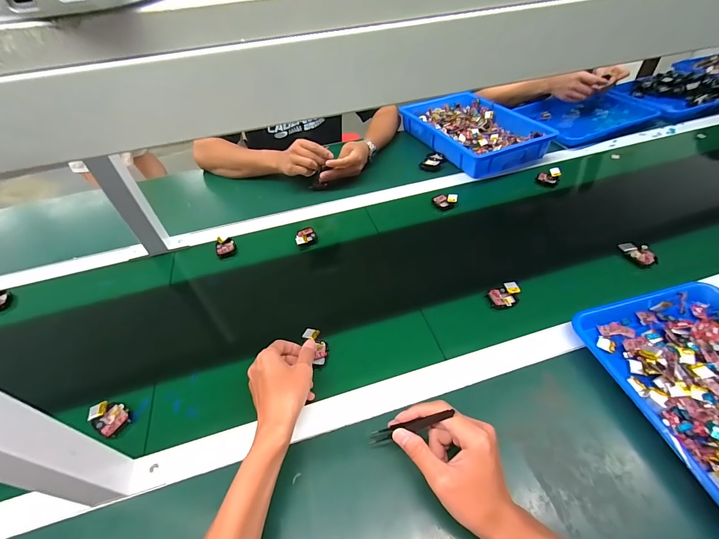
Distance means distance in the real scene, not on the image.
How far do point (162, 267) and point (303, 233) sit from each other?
292 millimetres

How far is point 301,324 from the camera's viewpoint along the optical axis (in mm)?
953

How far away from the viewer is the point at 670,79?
1.02 m

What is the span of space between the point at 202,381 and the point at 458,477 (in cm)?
36.1

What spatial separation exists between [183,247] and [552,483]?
2.331ft

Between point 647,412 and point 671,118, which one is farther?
point 671,118

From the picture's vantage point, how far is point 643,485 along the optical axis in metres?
0.36

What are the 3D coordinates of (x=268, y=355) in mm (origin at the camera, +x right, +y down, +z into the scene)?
(-113, 108, 414)

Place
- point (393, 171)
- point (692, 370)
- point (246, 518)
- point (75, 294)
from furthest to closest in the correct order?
1. point (393, 171)
2. point (75, 294)
3. point (692, 370)
4. point (246, 518)

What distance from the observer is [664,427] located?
0.37 meters

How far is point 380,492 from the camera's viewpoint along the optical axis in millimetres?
370

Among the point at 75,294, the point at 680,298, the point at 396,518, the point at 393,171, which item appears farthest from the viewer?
the point at 393,171

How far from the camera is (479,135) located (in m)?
0.89

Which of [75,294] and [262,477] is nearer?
[262,477]

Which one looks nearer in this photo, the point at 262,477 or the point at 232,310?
the point at 262,477

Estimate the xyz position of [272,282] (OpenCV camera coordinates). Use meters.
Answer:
(-0.236, 0.036, 0.903)

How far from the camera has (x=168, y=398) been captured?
45.8 centimetres

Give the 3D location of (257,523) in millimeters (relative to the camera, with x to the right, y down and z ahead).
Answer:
(-96, 239, 312)

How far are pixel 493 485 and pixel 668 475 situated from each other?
0.710ft

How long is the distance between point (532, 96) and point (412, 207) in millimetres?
599

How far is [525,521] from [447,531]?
81 millimetres

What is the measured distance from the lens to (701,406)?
393 mm

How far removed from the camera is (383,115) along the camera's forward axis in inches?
34.66
